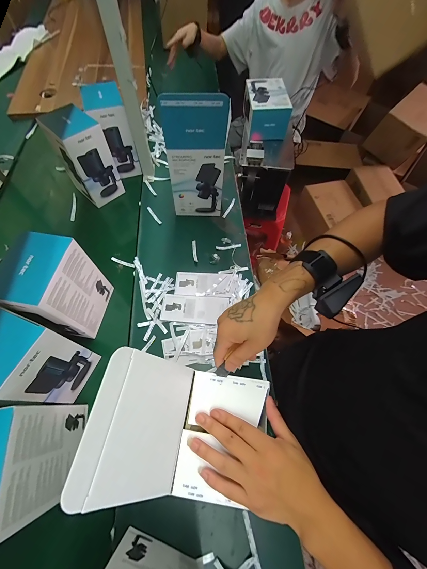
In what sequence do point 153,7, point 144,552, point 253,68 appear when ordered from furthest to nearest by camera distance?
point 153,7
point 253,68
point 144,552

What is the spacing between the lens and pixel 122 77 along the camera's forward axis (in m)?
0.60

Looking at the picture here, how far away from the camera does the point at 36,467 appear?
1.122ft

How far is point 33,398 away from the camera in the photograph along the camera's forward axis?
0.40 m

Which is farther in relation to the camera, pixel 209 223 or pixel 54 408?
pixel 209 223

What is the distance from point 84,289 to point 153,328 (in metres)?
0.19

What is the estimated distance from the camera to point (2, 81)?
1130mm

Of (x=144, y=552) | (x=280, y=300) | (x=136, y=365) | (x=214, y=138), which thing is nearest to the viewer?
(x=136, y=365)

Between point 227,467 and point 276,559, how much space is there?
0.33 m

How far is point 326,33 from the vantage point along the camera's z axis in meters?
0.92

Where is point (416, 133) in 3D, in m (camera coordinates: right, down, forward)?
(1.272, -0.947, 1.498)

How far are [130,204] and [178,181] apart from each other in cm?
31.1

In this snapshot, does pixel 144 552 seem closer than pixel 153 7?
Yes

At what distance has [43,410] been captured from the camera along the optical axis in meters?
0.37

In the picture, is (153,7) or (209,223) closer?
(209,223)

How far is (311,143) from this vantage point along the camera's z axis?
1829 millimetres

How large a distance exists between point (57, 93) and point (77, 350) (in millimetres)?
1251

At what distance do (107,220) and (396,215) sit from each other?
2.819ft

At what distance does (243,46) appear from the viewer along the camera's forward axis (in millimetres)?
1127

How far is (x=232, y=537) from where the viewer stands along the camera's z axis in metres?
0.43

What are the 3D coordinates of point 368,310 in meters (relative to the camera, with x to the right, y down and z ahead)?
(0.975, 0.169, 1.490)

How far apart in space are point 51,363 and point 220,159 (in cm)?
59.9

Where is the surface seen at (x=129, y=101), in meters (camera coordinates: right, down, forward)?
(-0.237, -0.513, 0.649)
